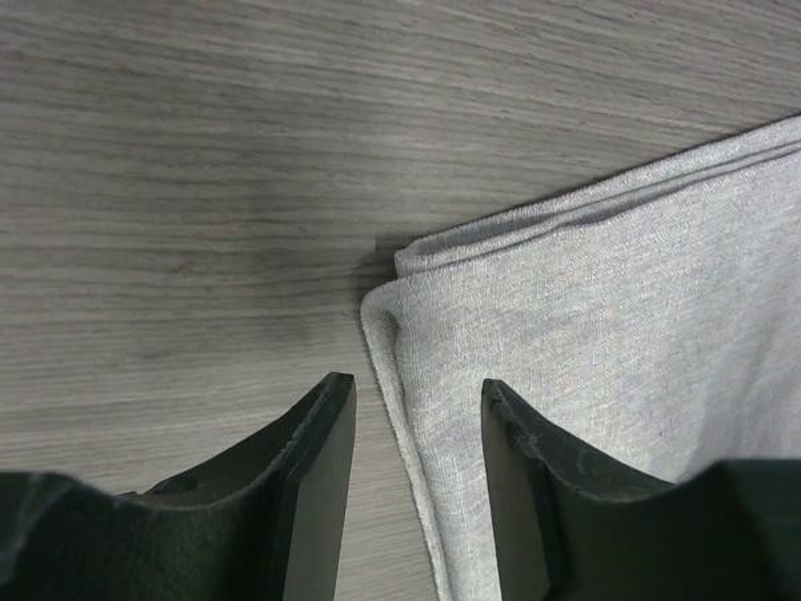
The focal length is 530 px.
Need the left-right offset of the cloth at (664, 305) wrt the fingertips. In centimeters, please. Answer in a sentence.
The left/right gap between the gripper fingers and the cloth at (664, 305) measures 10.4 centimeters right.
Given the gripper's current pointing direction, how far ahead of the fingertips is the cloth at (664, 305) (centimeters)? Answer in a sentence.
Along where the gripper points, the separation between its tips and the cloth at (664, 305) is 6.4 centimeters.
